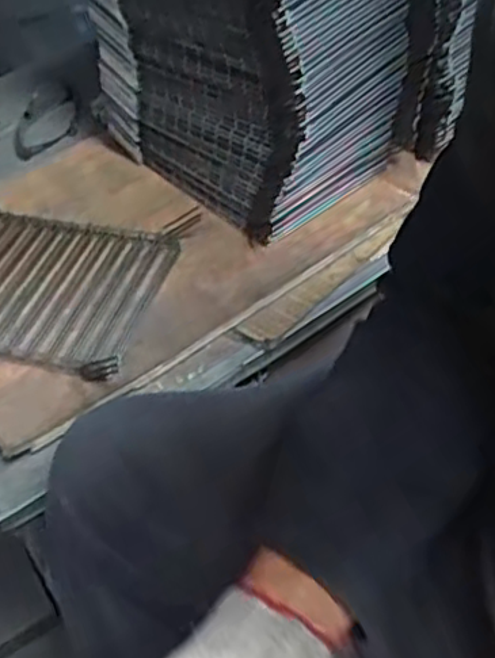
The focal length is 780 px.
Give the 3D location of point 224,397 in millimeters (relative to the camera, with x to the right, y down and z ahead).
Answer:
(-18, 52, 610)

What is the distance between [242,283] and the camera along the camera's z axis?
2.572 ft

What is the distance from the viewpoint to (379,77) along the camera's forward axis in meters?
0.801

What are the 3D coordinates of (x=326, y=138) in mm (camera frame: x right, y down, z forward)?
(79, -192, 775)

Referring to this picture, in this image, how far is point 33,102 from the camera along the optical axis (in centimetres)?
102.3

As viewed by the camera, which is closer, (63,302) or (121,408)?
(121,408)

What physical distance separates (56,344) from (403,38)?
0.476 meters

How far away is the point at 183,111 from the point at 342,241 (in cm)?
22.2

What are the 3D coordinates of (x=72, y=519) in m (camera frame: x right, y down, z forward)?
(-0.124, 0.134, 0.562)

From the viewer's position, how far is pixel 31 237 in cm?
83.6

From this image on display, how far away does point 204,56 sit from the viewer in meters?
0.759

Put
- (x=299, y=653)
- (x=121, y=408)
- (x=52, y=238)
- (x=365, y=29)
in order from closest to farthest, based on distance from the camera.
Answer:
(x=299, y=653)
(x=121, y=408)
(x=365, y=29)
(x=52, y=238)

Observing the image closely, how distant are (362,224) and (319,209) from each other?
0.161 feet

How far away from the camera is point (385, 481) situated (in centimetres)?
43.9

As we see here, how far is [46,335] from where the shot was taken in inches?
29.13

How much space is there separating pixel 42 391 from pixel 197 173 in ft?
1.023

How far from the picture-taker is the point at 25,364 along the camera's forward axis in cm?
71.0

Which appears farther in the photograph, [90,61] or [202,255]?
[90,61]

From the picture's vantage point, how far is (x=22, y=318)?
2.485ft

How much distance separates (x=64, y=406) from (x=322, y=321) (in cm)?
25.8

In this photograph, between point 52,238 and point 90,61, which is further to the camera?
point 90,61

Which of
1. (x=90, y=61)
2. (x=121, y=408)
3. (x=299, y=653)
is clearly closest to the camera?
(x=299, y=653)

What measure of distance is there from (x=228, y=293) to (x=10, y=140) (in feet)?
1.334
